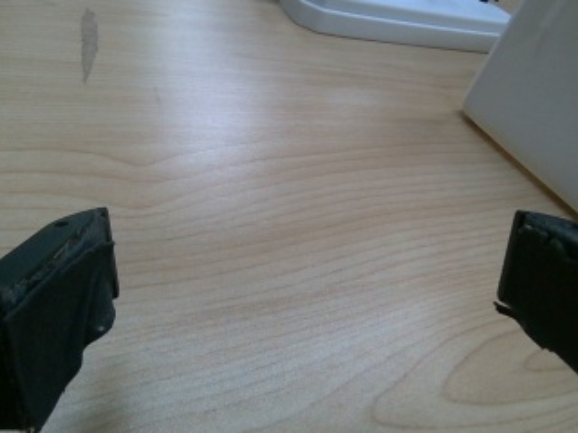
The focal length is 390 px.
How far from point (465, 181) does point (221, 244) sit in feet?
0.487

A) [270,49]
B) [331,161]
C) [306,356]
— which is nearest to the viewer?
[306,356]

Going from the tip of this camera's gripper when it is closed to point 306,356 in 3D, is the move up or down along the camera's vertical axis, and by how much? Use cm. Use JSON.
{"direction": "down", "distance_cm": 4.2}

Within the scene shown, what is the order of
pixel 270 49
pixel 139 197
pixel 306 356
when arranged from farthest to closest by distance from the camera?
1. pixel 270 49
2. pixel 139 197
3. pixel 306 356

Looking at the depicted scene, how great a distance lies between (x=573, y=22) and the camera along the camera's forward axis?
0.211 m

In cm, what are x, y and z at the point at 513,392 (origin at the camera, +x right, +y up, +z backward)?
(7.6, -6.0, -13.7)

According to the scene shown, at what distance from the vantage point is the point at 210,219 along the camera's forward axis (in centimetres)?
15.3

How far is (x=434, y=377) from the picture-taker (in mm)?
132

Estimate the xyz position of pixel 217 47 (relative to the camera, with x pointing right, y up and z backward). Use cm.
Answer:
(-4.7, 11.1, -25.4)

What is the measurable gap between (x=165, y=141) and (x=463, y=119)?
20.5 centimetres

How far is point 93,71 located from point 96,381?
0.164 meters

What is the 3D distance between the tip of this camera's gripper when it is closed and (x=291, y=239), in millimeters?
46

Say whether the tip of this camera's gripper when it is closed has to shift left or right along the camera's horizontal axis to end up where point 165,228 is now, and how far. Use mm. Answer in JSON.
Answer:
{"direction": "left", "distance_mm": 50}

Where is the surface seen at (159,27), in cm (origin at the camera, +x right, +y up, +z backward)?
(-8.5, 12.4, -25.3)

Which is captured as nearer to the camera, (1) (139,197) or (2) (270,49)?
(1) (139,197)

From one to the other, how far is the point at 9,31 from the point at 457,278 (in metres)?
0.260

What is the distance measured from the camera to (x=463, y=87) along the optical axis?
317 millimetres

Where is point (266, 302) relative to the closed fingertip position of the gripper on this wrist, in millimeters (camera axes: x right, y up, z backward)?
(-12, -27, -22)

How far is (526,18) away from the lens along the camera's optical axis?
229 mm

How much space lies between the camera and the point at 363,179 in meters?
0.199

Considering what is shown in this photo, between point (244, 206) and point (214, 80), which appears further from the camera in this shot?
point (214, 80)

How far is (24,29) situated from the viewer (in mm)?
210

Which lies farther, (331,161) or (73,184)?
(331,161)

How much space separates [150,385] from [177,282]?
3.5cm

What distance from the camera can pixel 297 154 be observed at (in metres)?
0.198

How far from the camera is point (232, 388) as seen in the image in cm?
11.1

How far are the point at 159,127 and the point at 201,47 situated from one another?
0.304 feet
